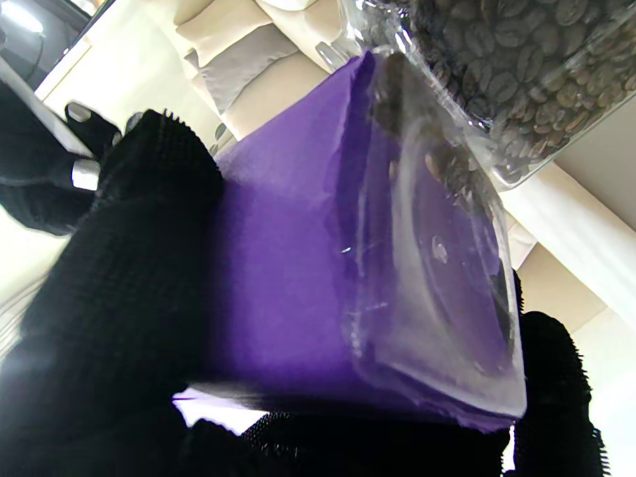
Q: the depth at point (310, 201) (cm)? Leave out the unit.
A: 6.8
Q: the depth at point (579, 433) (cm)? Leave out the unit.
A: 10.1
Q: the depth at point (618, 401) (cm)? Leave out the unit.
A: 30.1
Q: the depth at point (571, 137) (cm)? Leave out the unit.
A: 14.1
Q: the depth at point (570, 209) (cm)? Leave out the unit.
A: 37.7
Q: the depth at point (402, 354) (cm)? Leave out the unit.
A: 5.8
